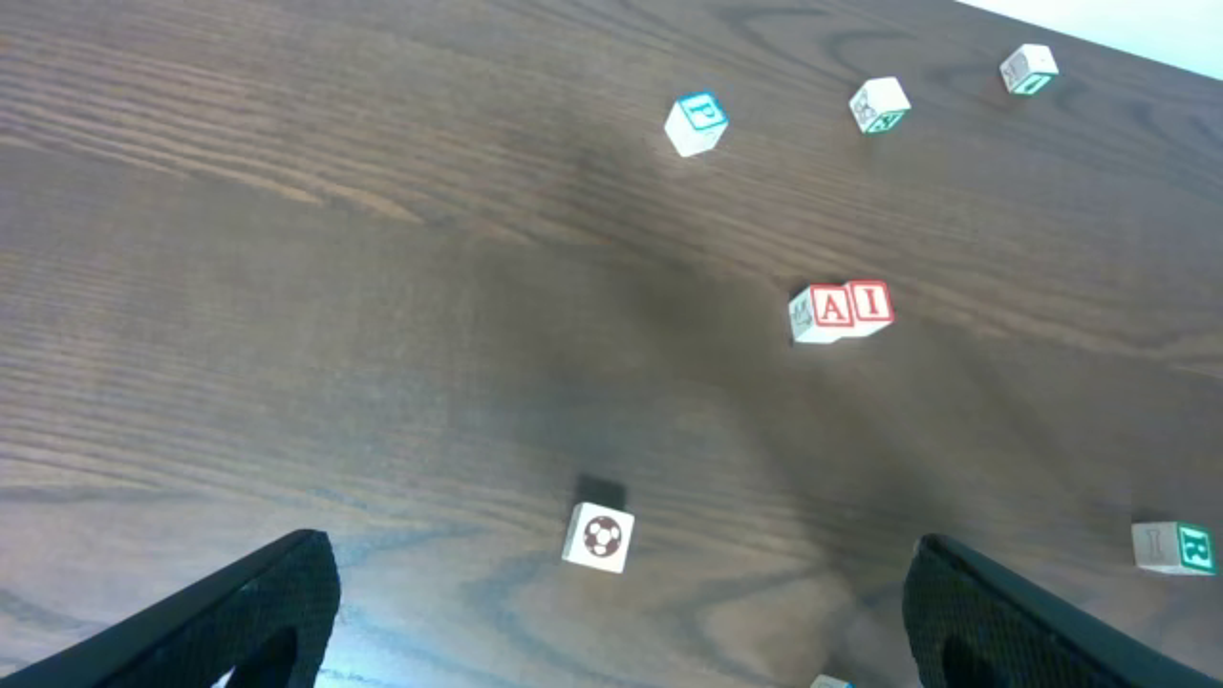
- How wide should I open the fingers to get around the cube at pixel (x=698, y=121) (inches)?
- Roughly 1.6 in
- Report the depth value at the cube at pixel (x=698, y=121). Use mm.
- Roughly 434 mm
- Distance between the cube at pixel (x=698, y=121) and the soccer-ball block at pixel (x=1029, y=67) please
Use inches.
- Roughly 13.2 in
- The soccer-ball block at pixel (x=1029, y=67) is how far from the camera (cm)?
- Roughly 54.1 cm
